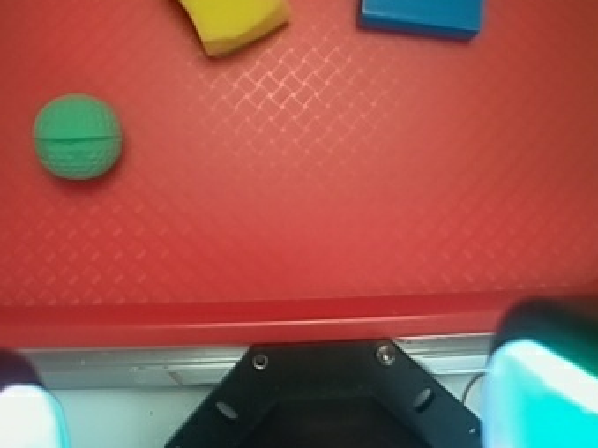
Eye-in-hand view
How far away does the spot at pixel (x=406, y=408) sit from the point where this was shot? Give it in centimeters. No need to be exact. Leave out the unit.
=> 26
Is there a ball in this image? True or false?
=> True
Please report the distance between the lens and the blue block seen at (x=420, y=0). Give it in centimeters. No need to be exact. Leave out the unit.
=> 27
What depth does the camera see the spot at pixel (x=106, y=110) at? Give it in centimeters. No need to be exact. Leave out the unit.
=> 25
